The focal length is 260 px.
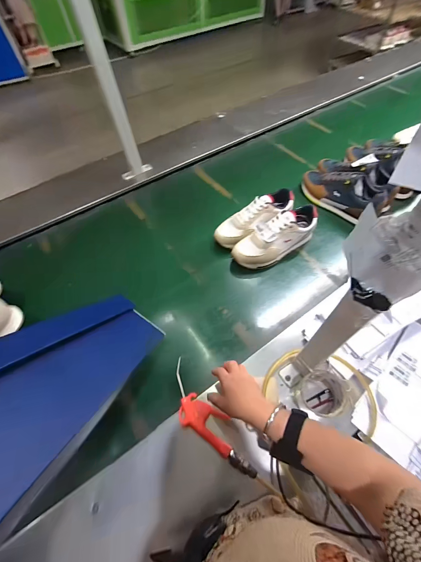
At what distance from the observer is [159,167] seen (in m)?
1.019

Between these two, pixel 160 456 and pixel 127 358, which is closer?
pixel 127 358

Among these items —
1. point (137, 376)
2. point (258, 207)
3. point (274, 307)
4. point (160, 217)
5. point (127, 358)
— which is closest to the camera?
point (127, 358)

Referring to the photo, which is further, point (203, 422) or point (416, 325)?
point (416, 325)

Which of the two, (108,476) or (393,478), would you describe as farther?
(108,476)

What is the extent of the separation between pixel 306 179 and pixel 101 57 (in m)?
0.713

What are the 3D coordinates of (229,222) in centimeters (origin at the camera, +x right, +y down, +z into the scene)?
(6.1, -18.1, 78.4)

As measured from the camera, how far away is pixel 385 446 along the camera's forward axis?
1.582 ft

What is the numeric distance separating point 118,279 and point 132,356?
329mm

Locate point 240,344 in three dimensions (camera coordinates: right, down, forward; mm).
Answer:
(76, 157, 637)

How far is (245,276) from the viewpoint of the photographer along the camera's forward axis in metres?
0.757

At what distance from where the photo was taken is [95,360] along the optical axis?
368mm

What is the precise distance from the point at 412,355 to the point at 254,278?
0.411 m

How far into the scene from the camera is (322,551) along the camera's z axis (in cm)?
19.6

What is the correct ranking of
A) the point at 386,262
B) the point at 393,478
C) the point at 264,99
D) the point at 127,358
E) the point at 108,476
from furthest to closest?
the point at 264,99 > the point at 108,476 > the point at 127,358 > the point at 393,478 > the point at 386,262

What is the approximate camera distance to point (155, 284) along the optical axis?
2.340ft

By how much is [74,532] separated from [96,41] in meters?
1.081

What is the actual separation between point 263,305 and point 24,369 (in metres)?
0.533

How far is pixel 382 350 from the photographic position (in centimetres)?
56.4

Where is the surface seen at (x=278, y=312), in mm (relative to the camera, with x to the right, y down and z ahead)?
(181, 82, 674)

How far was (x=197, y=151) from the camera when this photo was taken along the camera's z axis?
1.076 m

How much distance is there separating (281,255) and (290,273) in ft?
0.191

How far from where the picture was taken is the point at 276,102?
47.64 inches
